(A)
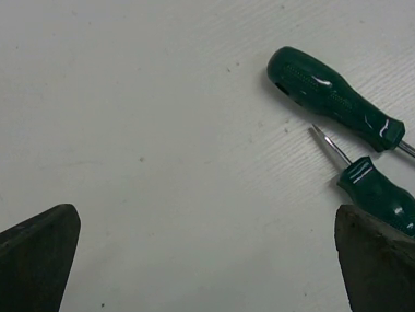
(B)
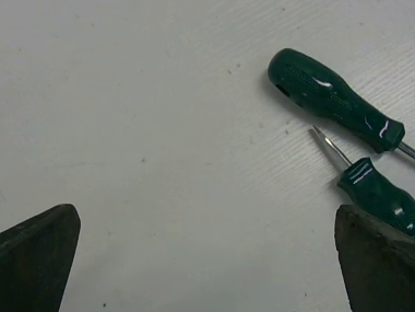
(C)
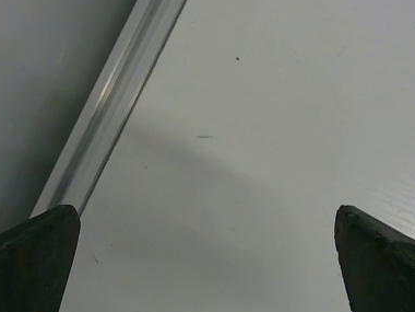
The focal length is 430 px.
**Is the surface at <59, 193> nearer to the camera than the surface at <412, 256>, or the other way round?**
surface at <412, 256>

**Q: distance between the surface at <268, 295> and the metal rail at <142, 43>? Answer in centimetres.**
18.5

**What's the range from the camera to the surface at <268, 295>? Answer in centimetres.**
25.0

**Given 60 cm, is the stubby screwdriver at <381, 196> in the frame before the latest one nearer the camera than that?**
Yes.

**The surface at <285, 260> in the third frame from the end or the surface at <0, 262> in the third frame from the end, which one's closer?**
surface at <0, 262> in the third frame from the end

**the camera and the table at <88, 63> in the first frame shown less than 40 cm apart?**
Yes.

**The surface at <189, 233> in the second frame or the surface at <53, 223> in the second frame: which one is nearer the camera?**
surface at <53, 223> in the second frame

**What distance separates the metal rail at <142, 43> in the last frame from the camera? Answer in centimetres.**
29.8

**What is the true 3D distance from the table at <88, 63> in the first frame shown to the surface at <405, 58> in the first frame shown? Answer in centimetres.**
22.2

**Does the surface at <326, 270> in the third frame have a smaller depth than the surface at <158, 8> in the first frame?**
Yes.

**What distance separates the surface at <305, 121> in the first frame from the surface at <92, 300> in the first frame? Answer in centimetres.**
18.7

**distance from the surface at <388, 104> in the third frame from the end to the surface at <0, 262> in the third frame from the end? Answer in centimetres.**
25.9

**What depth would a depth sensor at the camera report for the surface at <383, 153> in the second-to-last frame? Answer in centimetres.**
27.3

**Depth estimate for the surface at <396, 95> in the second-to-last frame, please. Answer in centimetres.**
28.7

